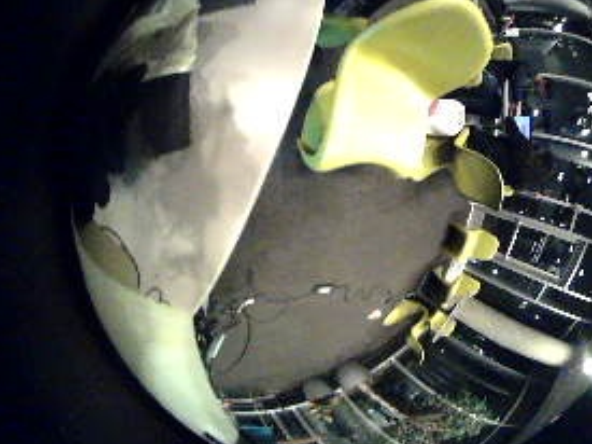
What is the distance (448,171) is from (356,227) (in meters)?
1.476

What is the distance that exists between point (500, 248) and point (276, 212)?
4995mm

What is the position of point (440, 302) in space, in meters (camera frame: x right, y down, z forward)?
(2.102, 1.477, 1.808)

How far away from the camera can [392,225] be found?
129.6 centimetres

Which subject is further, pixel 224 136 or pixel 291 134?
pixel 291 134

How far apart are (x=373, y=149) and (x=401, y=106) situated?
0.232m

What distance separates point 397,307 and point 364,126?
2.457 metres

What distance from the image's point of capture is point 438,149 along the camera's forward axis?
91.4cm

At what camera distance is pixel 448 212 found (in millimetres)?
1560

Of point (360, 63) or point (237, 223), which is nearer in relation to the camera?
point (237, 223)

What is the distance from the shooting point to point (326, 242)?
116.8cm

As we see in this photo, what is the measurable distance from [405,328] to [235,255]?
3324 millimetres

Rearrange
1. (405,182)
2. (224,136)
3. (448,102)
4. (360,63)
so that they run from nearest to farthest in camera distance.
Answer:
(224,136) < (360,63) < (448,102) < (405,182)

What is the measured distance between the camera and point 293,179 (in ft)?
3.117

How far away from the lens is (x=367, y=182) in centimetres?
106.3

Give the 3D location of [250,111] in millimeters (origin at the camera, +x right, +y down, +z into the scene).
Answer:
(-52, -101, 140)

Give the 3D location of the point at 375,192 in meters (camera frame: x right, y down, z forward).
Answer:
(0.597, -0.213, 1.118)

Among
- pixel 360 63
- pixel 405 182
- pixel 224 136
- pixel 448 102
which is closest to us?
pixel 224 136

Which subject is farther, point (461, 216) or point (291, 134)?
point (461, 216)

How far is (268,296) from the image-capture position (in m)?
1.227

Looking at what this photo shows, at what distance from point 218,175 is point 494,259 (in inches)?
151.89

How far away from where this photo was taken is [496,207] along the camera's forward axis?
1.528 ft

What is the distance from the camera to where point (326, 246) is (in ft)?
3.883
